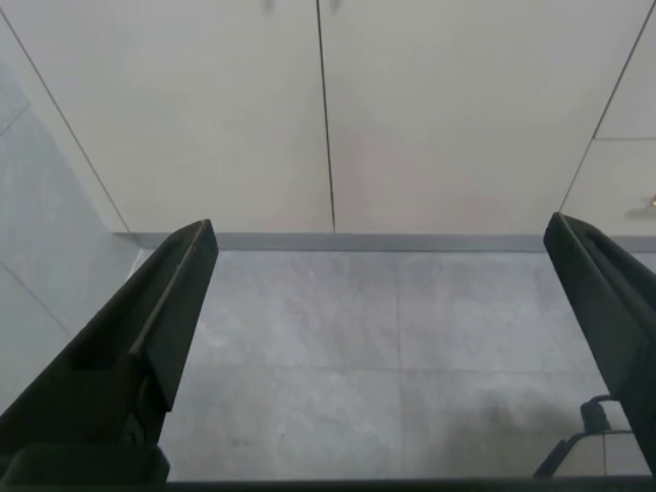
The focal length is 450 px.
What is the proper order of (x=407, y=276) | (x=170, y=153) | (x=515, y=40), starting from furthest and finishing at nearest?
(x=407, y=276) > (x=170, y=153) > (x=515, y=40)

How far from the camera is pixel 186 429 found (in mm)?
762

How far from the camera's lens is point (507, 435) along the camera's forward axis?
2.343 ft

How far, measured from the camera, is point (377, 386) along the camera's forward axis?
2.599 feet

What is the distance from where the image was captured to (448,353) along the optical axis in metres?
0.823

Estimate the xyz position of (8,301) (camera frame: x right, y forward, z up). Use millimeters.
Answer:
(-456, 651, -80)

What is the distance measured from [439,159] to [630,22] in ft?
1.031

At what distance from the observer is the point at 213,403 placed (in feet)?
2.593

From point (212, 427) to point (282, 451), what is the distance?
5.14 inches

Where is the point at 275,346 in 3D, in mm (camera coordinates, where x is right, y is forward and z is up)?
(-99, 863, -195)

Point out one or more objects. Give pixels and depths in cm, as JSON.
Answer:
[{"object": "grey floor tiles", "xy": [365, 357], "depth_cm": 83.4}]

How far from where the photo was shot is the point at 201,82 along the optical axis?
2.145 ft

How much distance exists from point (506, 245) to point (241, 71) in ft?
2.162

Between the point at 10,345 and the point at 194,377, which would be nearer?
the point at 10,345

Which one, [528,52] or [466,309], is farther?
[466,309]

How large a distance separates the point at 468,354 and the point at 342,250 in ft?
1.173

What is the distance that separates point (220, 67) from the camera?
2.081 feet

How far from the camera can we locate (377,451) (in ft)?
2.344
